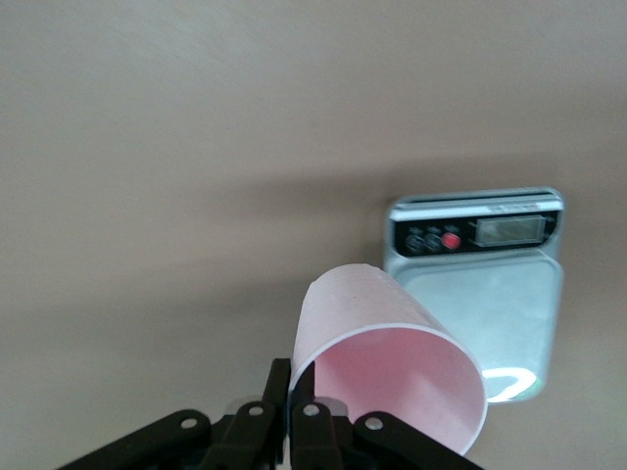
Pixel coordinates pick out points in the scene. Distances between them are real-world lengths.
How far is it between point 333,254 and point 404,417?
16.4 cm

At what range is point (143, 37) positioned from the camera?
25.0 centimetres

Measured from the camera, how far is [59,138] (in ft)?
0.87

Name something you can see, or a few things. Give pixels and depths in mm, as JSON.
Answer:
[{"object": "pink cup", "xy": [383, 362], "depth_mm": 205}]

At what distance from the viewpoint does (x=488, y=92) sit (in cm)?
28.4

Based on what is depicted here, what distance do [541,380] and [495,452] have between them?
13.0cm

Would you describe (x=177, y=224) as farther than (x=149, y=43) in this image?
Yes

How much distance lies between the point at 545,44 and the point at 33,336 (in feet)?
1.53

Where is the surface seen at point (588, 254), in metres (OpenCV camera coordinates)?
(0.247, 0.013, 0.343)

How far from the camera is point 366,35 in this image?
0.861 ft

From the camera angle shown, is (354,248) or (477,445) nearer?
(354,248)

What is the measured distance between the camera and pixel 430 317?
0.15 meters

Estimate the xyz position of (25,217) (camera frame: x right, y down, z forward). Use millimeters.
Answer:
(-218, -16, 282)

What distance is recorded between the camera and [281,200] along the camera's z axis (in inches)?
11.71

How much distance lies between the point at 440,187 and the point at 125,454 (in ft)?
0.90

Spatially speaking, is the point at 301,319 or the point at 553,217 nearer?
the point at 301,319

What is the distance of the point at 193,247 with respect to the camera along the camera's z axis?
0.995 feet

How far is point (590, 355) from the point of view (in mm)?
385
